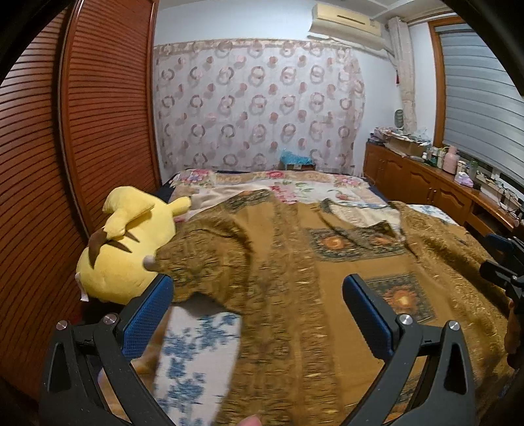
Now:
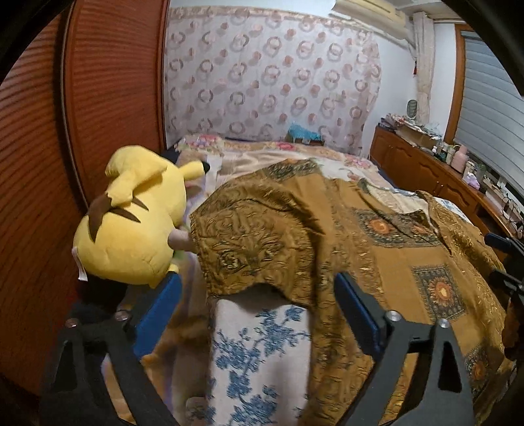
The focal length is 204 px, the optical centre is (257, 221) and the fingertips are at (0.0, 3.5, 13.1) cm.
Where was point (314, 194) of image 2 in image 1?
[260, 220]
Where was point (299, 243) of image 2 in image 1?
[234, 262]
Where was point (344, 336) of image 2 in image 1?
[259, 337]
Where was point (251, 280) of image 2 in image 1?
[190, 291]
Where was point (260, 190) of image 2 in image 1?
[211, 221]
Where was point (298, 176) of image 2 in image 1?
[249, 205]
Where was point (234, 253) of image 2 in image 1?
[183, 271]
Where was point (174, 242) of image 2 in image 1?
[146, 265]
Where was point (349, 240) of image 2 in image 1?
[288, 257]
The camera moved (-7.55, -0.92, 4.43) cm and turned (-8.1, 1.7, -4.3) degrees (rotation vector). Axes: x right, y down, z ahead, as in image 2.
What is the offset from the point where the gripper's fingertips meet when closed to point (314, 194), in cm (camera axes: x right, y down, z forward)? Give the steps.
Match in image 1: (260, 220)
Lens distortion: small
Corrected for the turn = (260, 220) rotated by (8.1, -1.7, 4.3) degrees = (255, 191)
Parallax in x = 255 - 314 = -59 px
Pixels from centre = 255 - 257 = -2 px
Depth = (focal length × move right - pixels from centre × move ahead) / parallax = (204 × (-7.55) - (-2) × 4.43) / (-59) = (-1540.2 - (-8.86)) / (-59) = -1531.34 / (-59) = 26.0 cm
Right of the camera ≈ 7.6 cm
Down from the camera ≈ -3.6 cm
Offset = (right, down, depth) - fingertips = (7.6, -3.6, 26.0) - (0.0, 3.5, 13.1) = (7.6, -7.1, 12.9) cm
Is that point where the fingertips would close? no
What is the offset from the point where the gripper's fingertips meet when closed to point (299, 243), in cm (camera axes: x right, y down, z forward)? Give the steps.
Match in image 1: (234, 262)
Lens distortion: small
Corrected for the turn = (234, 262) rotated by (8.1, -1.7, 4.3) degrees = (226, 231)
Parallax in x = 226 - 299 = -73 px
Pixels from centre = 226 - 257 = -31 px
Depth = (focal length × move right - pixels from centre × move ahead) / parallax = (204 × (-7.55) - (-31) × 4.43) / (-73) = (-1540.2 - (-137.33)) / (-73) = -1402.87 / (-73) = 19.2 cm
Right of the camera = (x - centre x) × depth / focal length = (299 - 257) × 19.2 / 204 = 4.0 cm
Down from the camera = (y - centre y) × depth / focal length = (243 - 221) × 19.2 / 204 = 2.1 cm
Offset = (right, down, depth) - fingertips = (4.0, 2.1, 19.2) - (0.0, 3.5, 13.1) = (4.0, -1.4, 6.1) cm
Is that point where the fingertips would close? no
